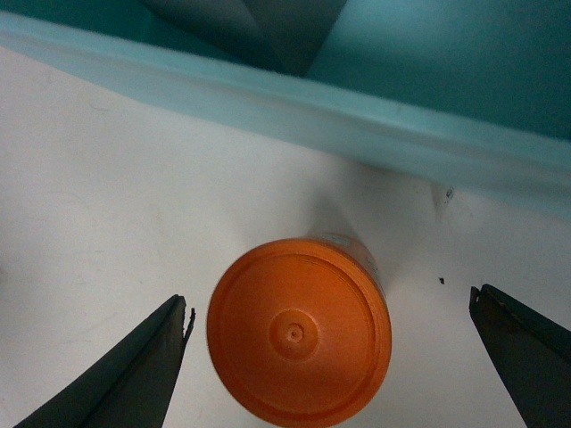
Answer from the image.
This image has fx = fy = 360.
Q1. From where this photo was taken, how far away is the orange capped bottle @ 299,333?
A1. It's roughly 8.6 cm from the lens.

